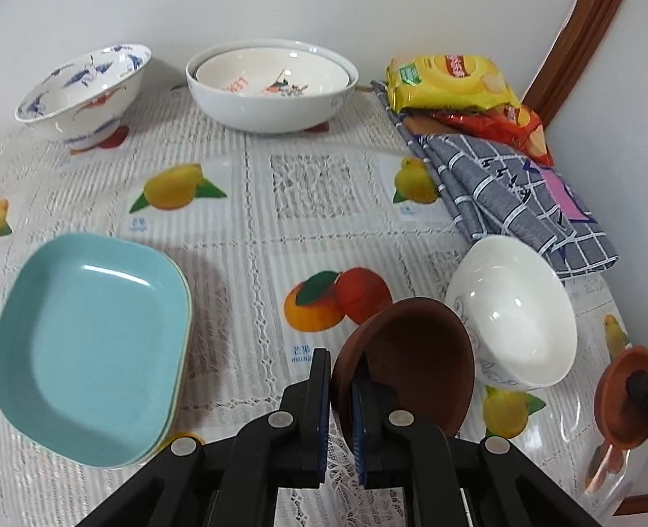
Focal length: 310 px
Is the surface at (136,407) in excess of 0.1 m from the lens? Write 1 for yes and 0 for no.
1
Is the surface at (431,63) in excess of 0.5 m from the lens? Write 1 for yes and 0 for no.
0
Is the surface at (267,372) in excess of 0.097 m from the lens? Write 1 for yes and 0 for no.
1
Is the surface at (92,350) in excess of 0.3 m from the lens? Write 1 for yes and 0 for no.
0
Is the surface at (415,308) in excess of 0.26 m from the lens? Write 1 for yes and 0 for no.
0
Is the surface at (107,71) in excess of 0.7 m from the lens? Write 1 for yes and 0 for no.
0
